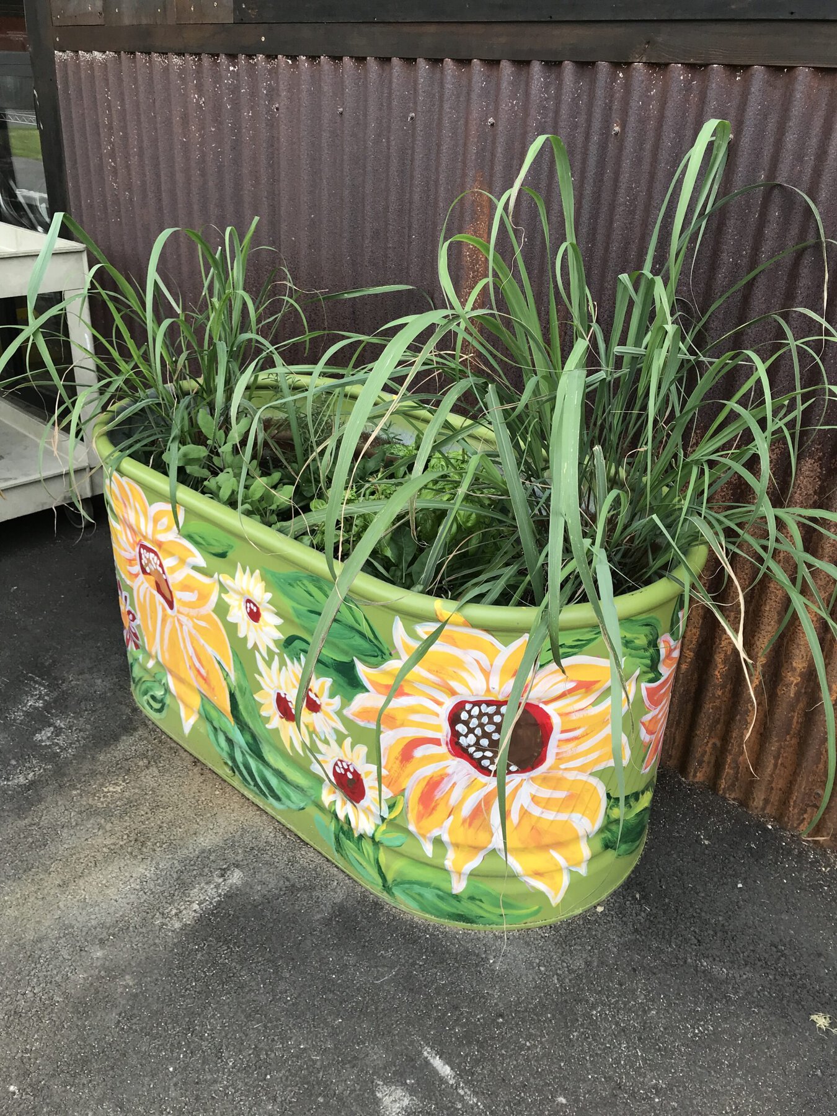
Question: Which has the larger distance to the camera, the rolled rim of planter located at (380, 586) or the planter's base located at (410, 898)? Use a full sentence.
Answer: Of the rolled rim of planter located at (380, 586) and the planter's base located at (410, 898), the one farther from the camera is the planter's base.

